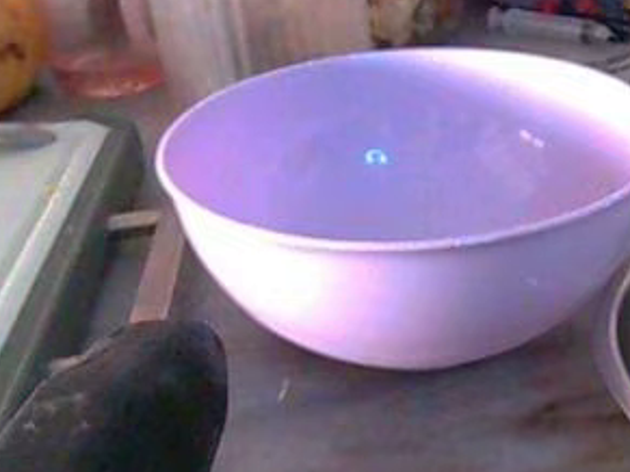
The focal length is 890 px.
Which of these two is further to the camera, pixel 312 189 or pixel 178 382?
pixel 312 189

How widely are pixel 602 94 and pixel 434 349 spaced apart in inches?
4.29

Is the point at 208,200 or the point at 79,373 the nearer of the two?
the point at 79,373

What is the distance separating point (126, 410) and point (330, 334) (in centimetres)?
14.0

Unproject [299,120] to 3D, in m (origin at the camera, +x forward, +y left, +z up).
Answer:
(0.294, 0.004, 0.037)

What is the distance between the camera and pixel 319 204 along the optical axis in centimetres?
28.2

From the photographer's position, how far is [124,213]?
0.356m

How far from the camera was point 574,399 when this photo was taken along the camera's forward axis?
0.735ft

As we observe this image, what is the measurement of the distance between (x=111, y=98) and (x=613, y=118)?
302 mm

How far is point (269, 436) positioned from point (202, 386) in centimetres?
14.0

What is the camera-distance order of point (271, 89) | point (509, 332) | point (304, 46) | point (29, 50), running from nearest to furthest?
point (509, 332) < point (271, 89) < point (304, 46) < point (29, 50)

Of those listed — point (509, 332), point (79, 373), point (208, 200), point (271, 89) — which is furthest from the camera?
point (271, 89)

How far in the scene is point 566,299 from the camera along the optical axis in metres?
0.207

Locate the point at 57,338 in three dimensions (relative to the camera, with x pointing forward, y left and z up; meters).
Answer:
(0.261, 0.073, -0.030)

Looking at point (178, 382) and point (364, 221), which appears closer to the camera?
point (178, 382)

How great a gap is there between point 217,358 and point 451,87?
0.218 m

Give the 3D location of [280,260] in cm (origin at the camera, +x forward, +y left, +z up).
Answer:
(20.3, 0.7, -0.6)

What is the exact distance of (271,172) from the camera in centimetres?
27.9

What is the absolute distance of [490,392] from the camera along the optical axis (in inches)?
9.09

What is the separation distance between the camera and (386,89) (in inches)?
11.97

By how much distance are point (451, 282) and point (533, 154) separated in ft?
0.344

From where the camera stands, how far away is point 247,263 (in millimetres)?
211

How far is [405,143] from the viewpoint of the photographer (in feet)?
0.977
